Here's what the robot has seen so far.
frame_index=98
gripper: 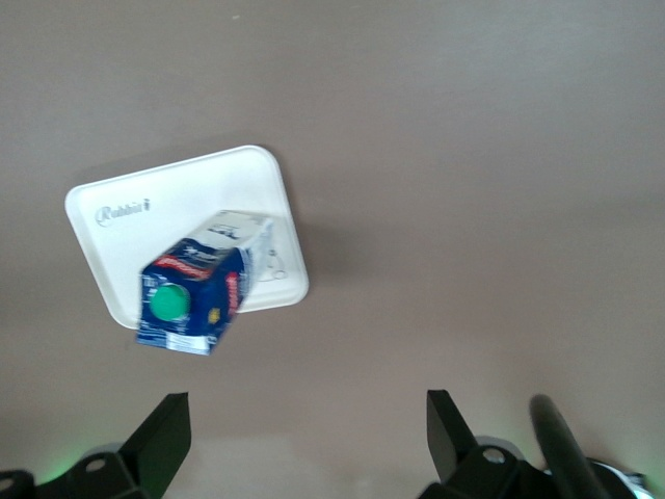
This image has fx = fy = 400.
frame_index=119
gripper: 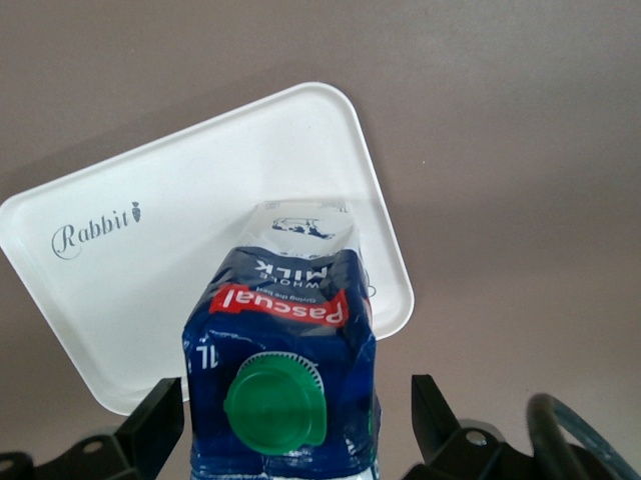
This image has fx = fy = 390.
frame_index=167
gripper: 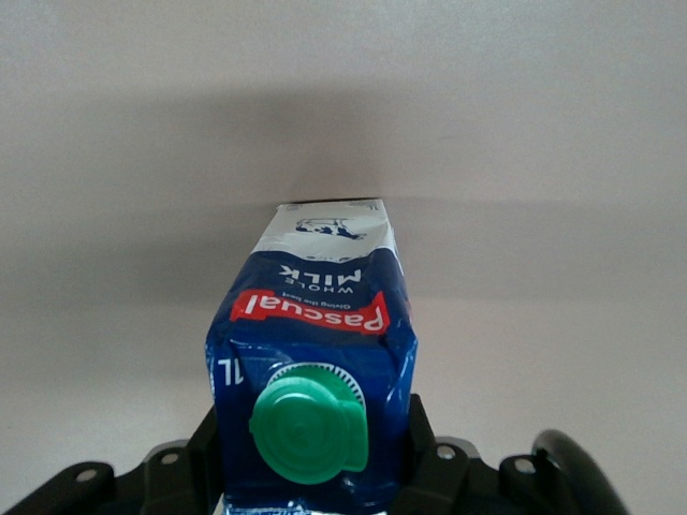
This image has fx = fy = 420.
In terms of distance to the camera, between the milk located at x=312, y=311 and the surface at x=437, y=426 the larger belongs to the surface at x=437, y=426.
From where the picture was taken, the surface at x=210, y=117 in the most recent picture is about 10.9 inches away.
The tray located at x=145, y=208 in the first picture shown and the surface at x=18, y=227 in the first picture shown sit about 8.1 inches from each other.
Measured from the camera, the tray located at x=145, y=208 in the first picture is 21.2 inches away.
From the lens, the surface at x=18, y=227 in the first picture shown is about 22.6 inches away.
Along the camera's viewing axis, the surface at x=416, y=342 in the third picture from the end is 22.3 inches out.
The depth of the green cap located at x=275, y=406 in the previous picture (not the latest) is 4.8 inches.
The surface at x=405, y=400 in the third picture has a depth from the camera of 5.1 inches.
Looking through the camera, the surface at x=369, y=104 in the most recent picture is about 10.6 inches away.
